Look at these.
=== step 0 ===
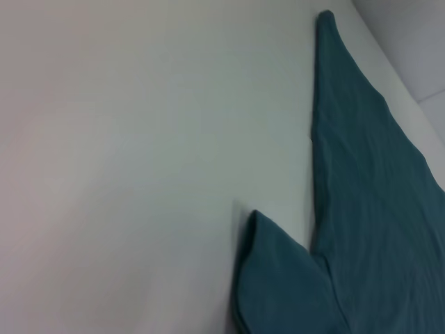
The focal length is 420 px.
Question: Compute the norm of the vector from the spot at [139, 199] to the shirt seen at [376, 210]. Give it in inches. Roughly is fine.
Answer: 13 inches

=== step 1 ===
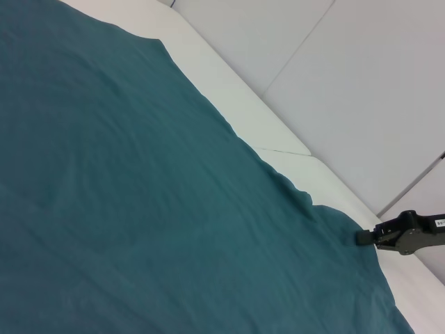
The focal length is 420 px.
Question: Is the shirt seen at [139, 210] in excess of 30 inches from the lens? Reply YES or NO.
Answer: NO

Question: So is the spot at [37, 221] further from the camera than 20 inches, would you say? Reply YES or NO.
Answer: NO

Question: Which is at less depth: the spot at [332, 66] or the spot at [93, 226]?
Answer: the spot at [93, 226]

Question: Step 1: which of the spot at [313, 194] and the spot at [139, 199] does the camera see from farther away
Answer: the spot at [313, 194]

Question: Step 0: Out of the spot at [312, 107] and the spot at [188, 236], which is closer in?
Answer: the spot at [188, 236]

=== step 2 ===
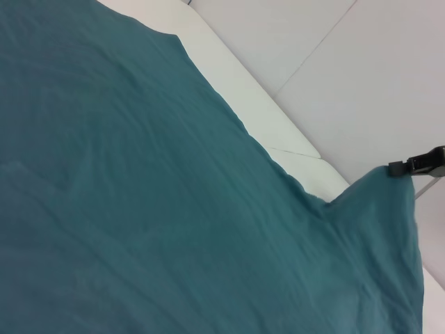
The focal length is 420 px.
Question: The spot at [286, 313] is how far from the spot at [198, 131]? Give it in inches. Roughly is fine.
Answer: 10 inches

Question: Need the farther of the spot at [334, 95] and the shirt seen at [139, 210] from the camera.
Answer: the spot at [334, 95]

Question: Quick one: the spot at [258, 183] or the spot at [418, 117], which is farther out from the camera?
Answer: the spot at [418, 117]

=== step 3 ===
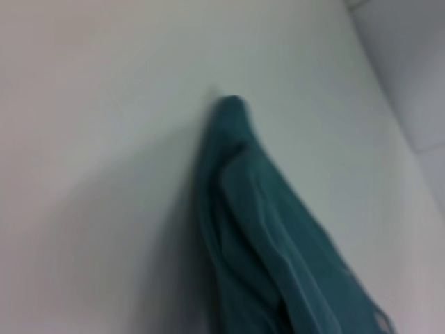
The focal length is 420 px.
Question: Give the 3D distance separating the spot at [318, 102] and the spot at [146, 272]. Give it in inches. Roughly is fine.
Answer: 15 inches

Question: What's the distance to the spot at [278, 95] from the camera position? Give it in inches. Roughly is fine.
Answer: 17 inches

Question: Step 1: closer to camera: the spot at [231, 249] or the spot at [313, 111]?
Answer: the spot at [231, 249]

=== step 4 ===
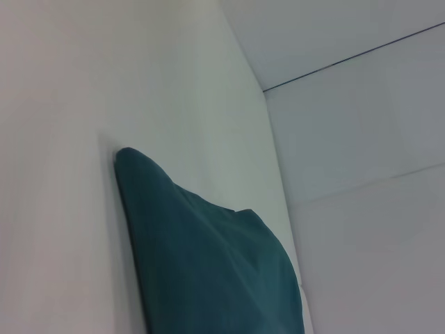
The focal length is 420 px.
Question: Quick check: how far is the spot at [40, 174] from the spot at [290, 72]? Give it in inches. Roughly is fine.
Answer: 40 inches

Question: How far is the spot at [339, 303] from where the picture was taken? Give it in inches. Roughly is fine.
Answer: 34 inches

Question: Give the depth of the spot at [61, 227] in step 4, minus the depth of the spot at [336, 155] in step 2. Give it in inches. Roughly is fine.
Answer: -25 inches

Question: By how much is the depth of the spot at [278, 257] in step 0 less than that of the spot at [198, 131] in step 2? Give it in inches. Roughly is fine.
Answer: 12 inches

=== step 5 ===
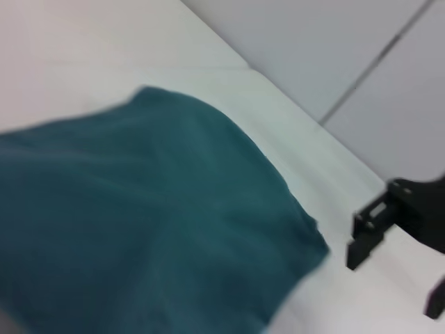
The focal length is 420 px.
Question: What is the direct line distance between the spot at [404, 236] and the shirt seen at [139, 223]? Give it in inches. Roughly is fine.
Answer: 20 inches

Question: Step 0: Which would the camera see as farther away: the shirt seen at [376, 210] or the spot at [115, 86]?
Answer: the shirt seen at [376, 210]

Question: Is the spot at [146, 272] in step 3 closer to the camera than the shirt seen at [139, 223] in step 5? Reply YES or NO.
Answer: YES

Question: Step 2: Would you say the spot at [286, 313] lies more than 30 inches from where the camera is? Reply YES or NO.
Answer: NO

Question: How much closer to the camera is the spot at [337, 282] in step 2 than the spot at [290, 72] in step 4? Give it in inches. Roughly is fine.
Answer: 27 inches

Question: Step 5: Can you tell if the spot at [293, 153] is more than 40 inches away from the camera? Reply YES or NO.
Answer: NO

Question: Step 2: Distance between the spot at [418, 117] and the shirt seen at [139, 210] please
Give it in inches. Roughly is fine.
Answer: 25 inches

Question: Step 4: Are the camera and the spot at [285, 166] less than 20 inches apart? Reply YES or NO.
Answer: NO

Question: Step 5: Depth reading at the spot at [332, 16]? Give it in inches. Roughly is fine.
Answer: 30 inches

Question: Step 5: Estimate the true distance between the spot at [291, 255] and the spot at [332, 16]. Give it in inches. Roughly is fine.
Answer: 22 inches

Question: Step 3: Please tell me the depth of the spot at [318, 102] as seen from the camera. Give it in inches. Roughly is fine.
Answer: 21 inches

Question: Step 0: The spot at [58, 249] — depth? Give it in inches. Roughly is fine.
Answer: 6 inches

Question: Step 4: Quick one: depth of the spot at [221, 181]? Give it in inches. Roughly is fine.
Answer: 23 inches

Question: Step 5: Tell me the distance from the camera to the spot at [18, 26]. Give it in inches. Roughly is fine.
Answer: 17 inches

